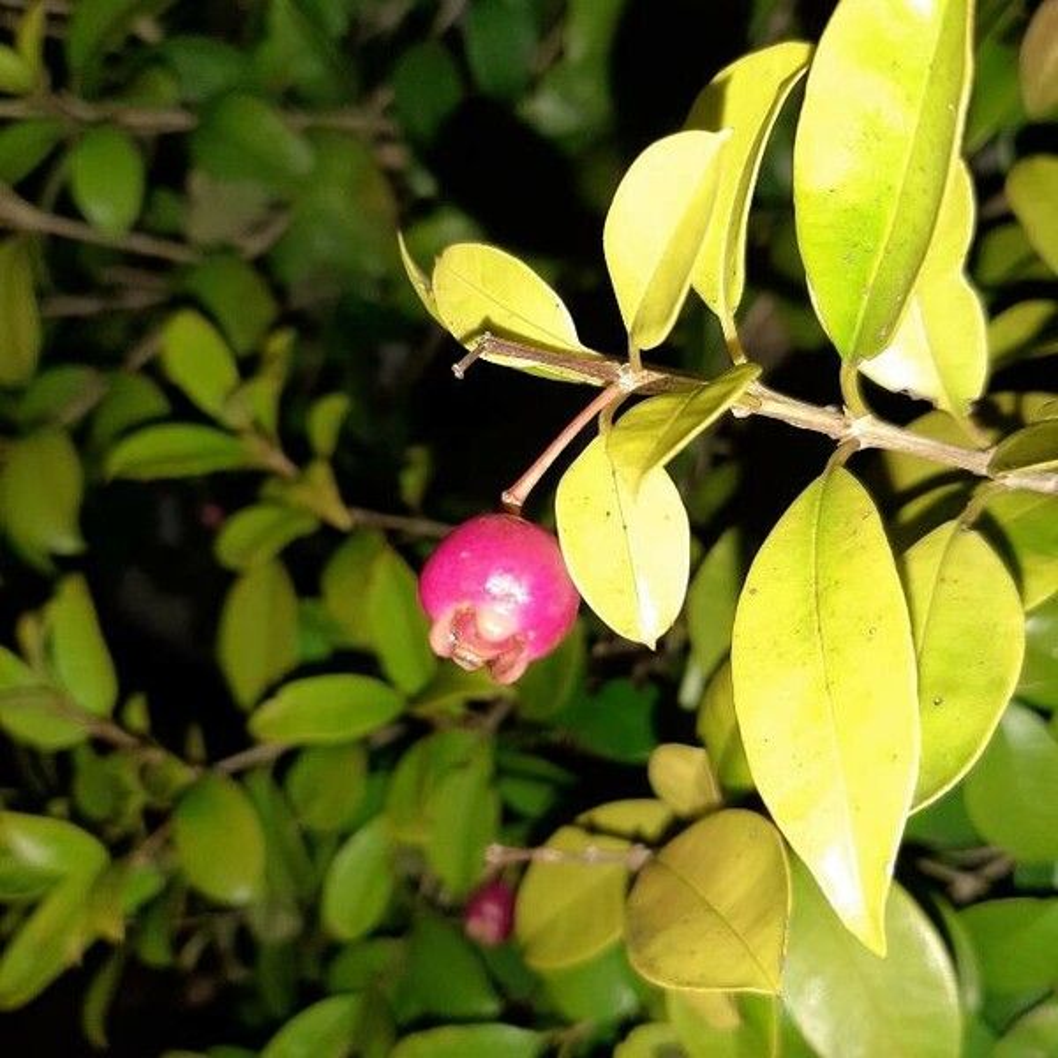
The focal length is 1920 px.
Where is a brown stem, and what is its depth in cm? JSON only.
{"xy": [568, 856], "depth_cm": 21.3}
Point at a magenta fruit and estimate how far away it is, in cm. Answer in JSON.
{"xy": [498, 595], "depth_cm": 16.8}
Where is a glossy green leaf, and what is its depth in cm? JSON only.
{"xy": [831, 693], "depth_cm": 14.9}
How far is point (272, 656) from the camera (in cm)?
26.6
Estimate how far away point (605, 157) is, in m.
0.28
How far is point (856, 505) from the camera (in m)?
0.16
